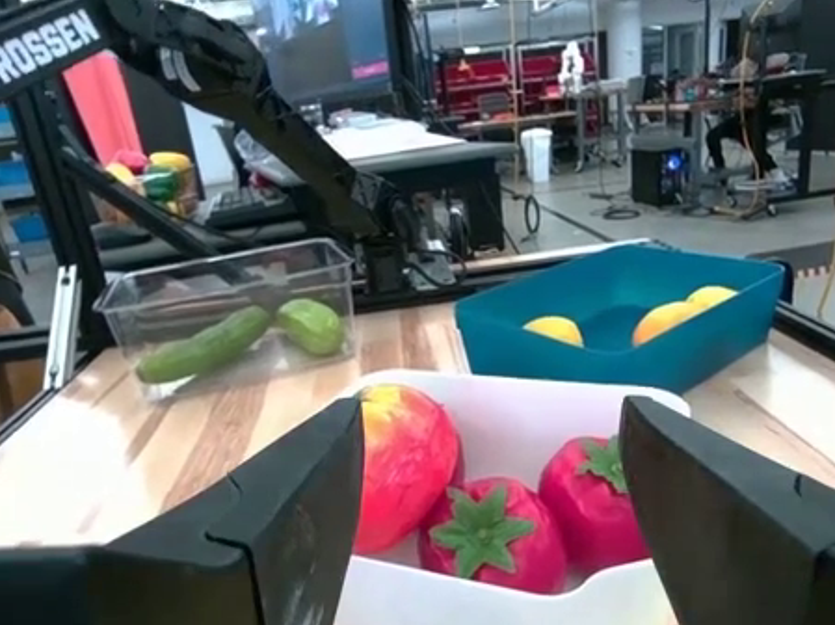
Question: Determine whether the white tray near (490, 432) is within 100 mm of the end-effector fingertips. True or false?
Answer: false

